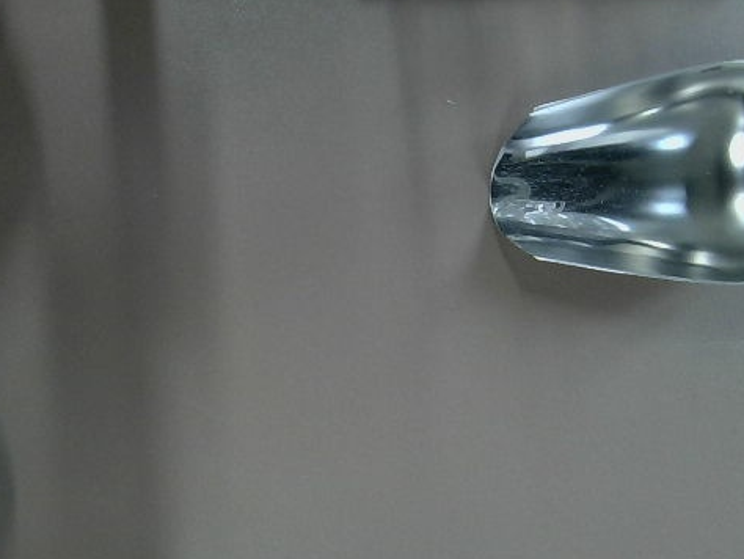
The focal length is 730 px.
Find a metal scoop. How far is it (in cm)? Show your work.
Position in the image: (663, 173)
Opposite edges: (650, 77), (650, 277)
Apparent size = 277 - 77 = 200 px
Physical size: about 9.4 cm
Depth = focal length * physical size / apparent size = 730 * 9.4 / 200 = 34.3 cm
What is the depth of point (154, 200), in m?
0.346
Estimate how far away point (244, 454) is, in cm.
34.8
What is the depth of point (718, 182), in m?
0.327
